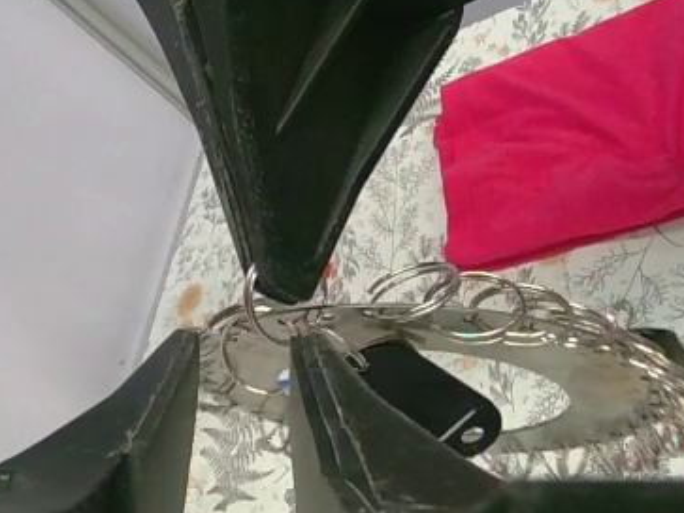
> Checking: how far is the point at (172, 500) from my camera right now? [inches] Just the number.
4.4
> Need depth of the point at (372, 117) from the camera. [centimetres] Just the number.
17.6
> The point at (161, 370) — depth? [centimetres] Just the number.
11.4
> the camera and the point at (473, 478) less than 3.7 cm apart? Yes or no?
No
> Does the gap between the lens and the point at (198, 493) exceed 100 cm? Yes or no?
No
